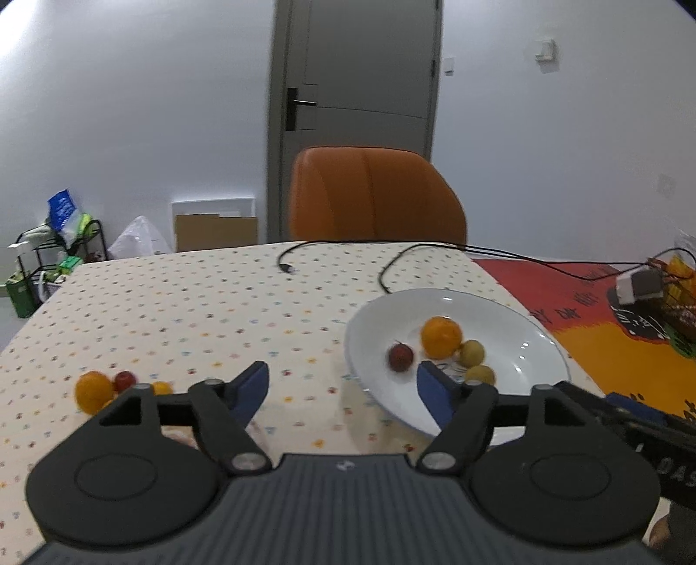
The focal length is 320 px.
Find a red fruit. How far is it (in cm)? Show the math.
Location: (400, 357)
Opposite edges: (400, 343), (400, 372)
Size in the image = 372 - 343 = 29 px
Actual size ≈ 2.6 cm
Depth = focal length × actual size / size in the image = 320 × 2.6 / 29 = 28.7 cm
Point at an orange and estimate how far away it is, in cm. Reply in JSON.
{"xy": [440, 337], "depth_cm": 28.5}
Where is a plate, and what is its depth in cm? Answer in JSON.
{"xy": [531, 343], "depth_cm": 28.8}
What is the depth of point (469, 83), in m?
1.201
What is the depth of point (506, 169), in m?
1.087
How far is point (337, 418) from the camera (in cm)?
23.6
